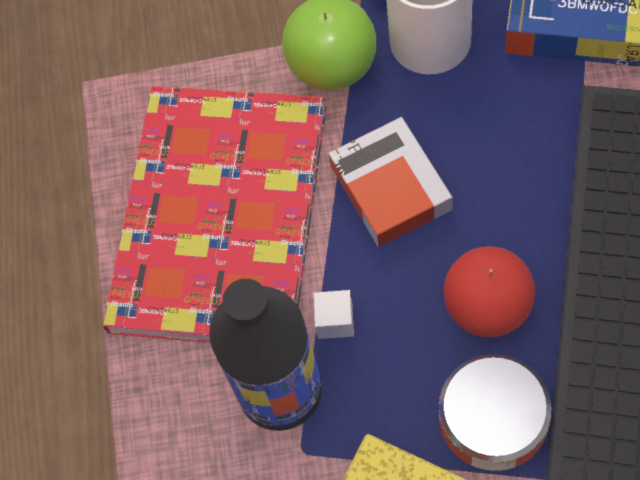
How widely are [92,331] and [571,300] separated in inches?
47.41

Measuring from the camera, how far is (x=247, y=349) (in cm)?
87.9

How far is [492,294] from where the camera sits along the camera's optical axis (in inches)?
38.66

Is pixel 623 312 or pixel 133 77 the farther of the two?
pixel 133 77

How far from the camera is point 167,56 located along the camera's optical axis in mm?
2288

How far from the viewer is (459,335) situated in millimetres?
1038

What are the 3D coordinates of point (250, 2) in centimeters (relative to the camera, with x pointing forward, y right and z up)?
(232.0, -12.6, 42.9)

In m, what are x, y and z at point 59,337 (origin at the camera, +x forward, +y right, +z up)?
(2.084, -0.423, -0.158)

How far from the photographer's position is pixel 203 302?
3.447 feet

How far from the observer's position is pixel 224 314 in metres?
0.884

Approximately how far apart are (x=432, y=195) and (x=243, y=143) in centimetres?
17.2

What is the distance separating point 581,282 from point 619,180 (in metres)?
0.098

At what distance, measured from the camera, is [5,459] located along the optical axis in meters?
2.007

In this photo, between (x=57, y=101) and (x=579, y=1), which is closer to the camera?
(x=579, y=1)

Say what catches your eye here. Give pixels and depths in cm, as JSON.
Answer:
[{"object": "box", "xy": [390, 181], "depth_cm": 107.2}, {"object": "cube", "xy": [333, 314], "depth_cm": 102.4}]

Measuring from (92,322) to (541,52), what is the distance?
1.152m

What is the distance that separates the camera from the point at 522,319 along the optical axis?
99.9 centimetres

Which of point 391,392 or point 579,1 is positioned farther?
point 579,1
